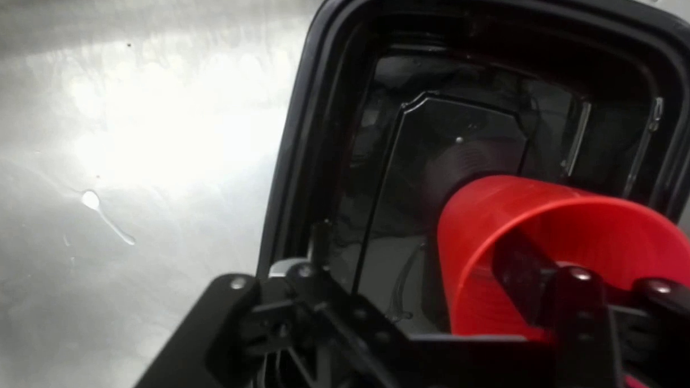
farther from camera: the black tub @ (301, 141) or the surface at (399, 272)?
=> the surface at (399, 272)
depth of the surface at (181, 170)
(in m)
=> It's roughly 0.231 m from the lens.
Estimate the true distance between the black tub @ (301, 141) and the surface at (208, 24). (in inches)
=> Approximately 3.3 in.
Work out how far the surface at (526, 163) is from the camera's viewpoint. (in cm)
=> Around 20.6 cm.
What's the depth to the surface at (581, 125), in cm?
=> Around 19.4 cm.
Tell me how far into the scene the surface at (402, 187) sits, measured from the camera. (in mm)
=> Looks like 217 mm.
